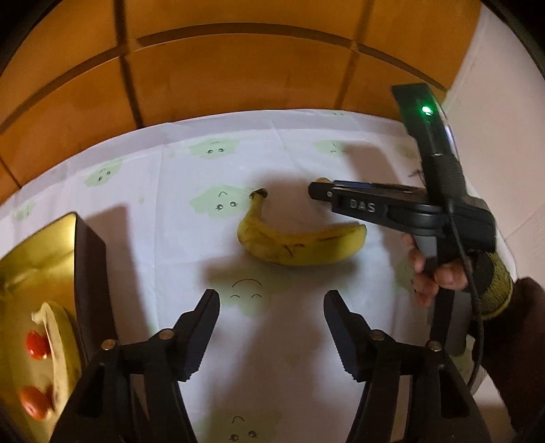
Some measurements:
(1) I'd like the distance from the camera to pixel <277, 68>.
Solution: Approx. 275mm.
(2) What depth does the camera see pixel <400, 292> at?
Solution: Approx. 194mm.
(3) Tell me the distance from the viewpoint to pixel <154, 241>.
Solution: Approx. 187mm.
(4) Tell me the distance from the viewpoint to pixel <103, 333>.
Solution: Approx. 108mm.
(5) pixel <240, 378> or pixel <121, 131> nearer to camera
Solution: Pixel <240, 378>.
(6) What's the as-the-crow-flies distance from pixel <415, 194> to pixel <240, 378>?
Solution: Approx. 190mm.
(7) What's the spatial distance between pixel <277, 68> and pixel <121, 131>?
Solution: Approx. 301mm.
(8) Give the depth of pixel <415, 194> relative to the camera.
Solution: Approx. 117mm.
